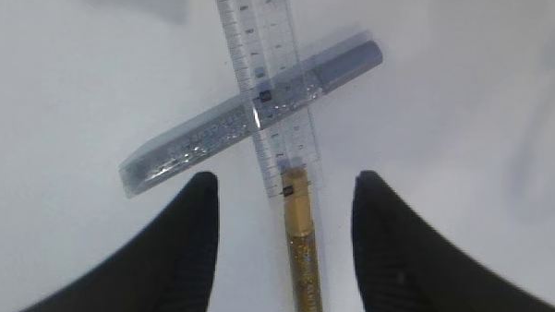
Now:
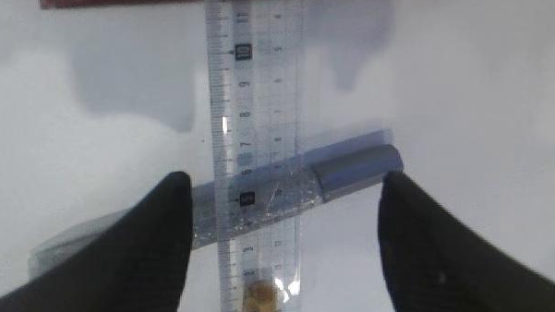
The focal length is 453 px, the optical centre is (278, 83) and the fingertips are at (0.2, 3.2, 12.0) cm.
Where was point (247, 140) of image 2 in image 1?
[255, 50]
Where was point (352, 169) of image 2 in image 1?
[342, 62]
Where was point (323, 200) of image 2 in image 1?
[324, 91]
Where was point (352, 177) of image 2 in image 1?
[345, 69]
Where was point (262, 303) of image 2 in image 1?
[295, 179]
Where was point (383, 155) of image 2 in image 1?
[366, 48]
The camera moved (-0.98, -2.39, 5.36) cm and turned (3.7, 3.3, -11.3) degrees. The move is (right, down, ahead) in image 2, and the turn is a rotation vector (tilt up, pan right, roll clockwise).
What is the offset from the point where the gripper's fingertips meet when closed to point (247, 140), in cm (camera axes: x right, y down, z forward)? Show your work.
Same point in image 1: (255, 50)
Lens distortion: small
With the camera's turn undone = (255, 50) rotated by (-3.7, -3.3, 11.3) degrees = (233, 73)
Disparity in y = 73 - 140 = -67 px
Pixels from centre = 73 - 83 = -10 px
Depth = (focal length * move down - pixels from centre * move ahead) / disparity = (453 * (-2.39) - (-10) * 5.36) / (-67) = (-1082.67 - (-53.6)) / (-67) = -1029.07 / (-67) = 15.4 cm
Right of the camera = (x - centre x) * depth / focal length = (247 - 278) * 15.4 / 453 = -1.1 cm
Down from the camera = (y - centre y) * depth / focal length = (140 - 83) * 15.4 / 453 = 1.9 cm
From the fingertips = (right, down, depth) - fingertips = (-1.1, 1.9, 15.4) - (0.2, 3.2, 12.0) = (-1.3, -1.3, 3.4) cm
Would the fingertips close on that exact spot? no
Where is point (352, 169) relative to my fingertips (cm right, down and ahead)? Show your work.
Same point in image 1: (342, 62)
Lens distortion: small
With the camera's turn undone = (342, 62) rotated by (-3.7, -3.3, 11.3) degrees = (316, 101)
Disparity in y = 101 - 169 = -68 px
Pixels from centre = 101 - 83 = 18 px
Depth = (focal length * move down - pixels from centre * move ahead) / disparity = (453 * (-2.39) - 18 * 5.36) / (-68) = (-1082.67 - 96.48) / (-68) = -1179.15 / (-68) = 17.3 cm
Right of the camera = (x - centre x) * depth / focal length = (352 - 278) * 17.3 / 453 = 2.8 cm
Down from the camera = (y - centre y) * depth / focal length = (169 - 83) * 17.3 / 453 = 3.3 cm
From the fingertips = (right, down, depth) - fingertips = (2.8, 3.3, 17.3) - (0.2, 3.2, 12.0) = (2.6, 0.1, 5.3) cm
Would the fingertips close on that exact spot? no
